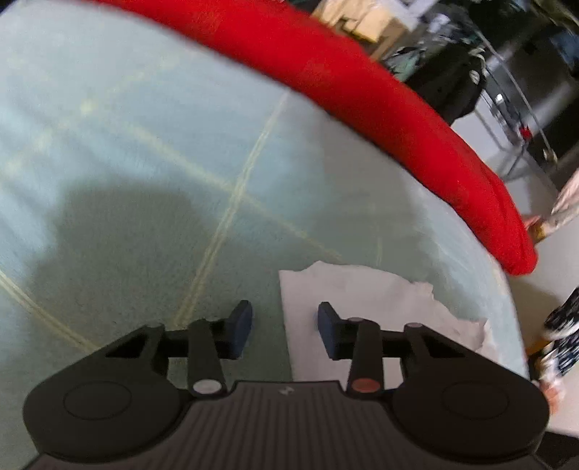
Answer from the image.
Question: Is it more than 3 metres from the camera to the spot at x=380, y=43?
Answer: no

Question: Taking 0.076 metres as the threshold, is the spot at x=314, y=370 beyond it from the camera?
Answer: yes

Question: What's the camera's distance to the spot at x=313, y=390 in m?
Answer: 0.058

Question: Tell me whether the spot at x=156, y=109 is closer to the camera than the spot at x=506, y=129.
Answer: yes

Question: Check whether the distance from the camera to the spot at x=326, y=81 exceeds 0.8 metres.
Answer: no

